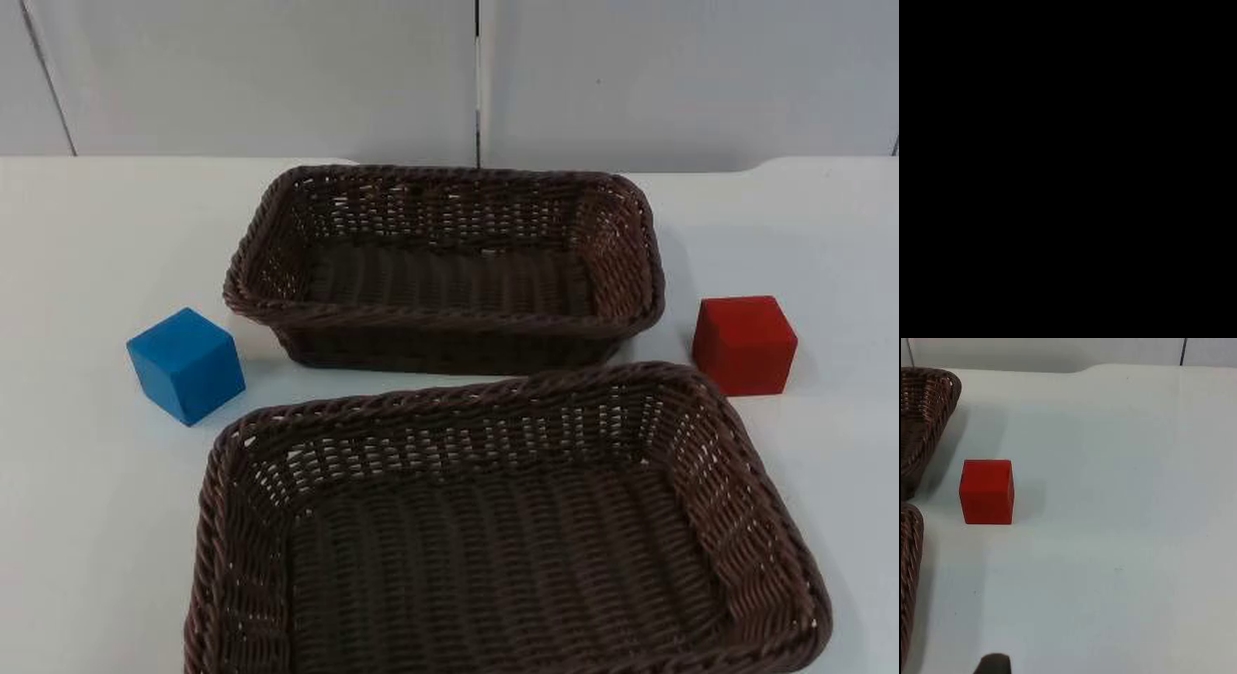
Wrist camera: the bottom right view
- How much jaw opening does the red cube near x=986, y=490 require, in mm? Use a full sentence.
- To grasp the red cube near x=986, y=490, the gripper must open about 57 millimeters.
